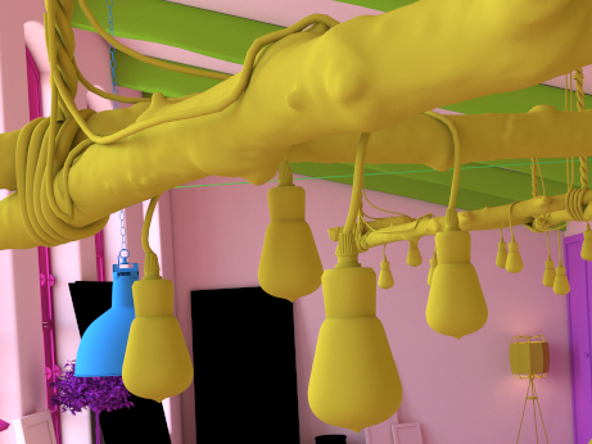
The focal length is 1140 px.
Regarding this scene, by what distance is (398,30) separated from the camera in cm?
106

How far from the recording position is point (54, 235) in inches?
69.5

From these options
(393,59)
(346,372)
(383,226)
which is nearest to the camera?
(393,59)

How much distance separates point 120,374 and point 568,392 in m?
8.83

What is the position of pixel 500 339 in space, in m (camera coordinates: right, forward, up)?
(2.35, 12.95, -1.35)

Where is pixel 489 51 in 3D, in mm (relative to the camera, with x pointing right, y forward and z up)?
(167, 986, 145)

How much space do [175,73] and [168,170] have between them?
814 cm

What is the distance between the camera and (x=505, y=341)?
1295cm

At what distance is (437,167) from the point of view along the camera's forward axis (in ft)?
6.17

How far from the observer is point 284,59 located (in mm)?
1188

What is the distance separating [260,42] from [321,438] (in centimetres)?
1158

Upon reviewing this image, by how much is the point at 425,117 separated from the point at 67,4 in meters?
0.59

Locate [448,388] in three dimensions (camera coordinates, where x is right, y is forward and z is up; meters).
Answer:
(1.76, 12.91, -1.91)

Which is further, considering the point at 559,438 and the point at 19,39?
the point at 559,438

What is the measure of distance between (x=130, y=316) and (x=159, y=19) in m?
2.80

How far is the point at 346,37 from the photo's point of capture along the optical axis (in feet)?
3.58

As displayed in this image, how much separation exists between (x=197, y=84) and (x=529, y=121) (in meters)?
7.67

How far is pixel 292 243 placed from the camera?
173cm

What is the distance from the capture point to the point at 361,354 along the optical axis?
46.2 inches

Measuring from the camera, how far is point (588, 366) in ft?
39.5

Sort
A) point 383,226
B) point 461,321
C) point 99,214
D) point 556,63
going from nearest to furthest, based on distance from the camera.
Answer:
point 556,63, point 99,214, point 461,321, point 383,226

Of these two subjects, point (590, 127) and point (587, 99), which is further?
point (587, 99)
